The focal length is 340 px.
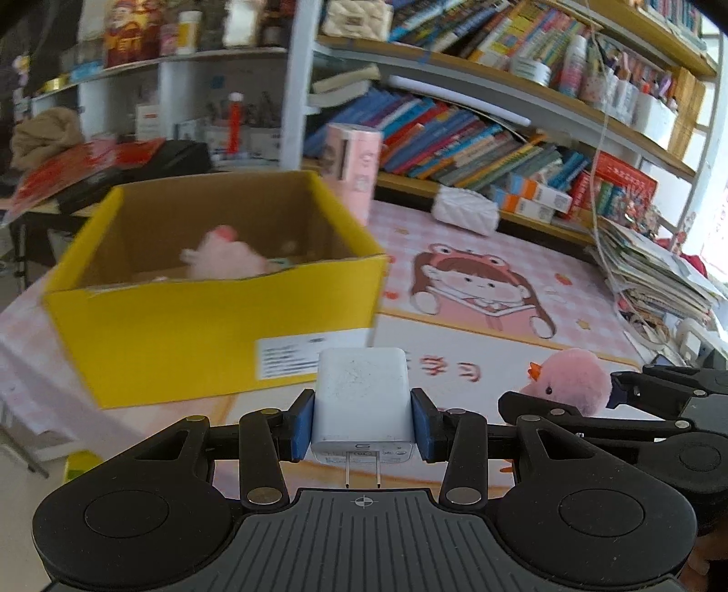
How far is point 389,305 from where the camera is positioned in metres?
0.383

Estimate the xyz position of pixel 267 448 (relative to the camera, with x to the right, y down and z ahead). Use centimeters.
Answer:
(-2.5, 3.4, 7.8)

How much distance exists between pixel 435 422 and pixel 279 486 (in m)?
0.057

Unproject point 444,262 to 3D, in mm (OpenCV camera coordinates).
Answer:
(116, -77, 491)

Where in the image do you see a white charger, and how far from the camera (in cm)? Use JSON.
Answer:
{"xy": [362, 391], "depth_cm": 13.7}

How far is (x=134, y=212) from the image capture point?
308mm

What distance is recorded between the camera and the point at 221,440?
8.7 cm

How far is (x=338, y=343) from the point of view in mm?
260

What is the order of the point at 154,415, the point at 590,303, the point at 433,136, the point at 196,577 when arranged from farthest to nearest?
the point at 433,136 → the point at 590,303 → the point at 154,415 → the point at 196,577

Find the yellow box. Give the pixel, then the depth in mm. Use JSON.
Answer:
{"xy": [214, 327], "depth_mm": 199}

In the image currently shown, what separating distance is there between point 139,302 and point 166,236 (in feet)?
0.713

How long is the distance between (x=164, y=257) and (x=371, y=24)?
54.0 cm

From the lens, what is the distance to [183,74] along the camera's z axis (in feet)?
2.133

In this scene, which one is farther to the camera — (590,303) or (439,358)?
(590,303)

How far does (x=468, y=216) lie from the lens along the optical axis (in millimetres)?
581

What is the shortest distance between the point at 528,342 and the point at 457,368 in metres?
0.117

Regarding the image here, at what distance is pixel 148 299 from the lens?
17.0cm

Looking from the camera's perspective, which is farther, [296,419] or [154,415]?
[154,415]

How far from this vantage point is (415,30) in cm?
49.5
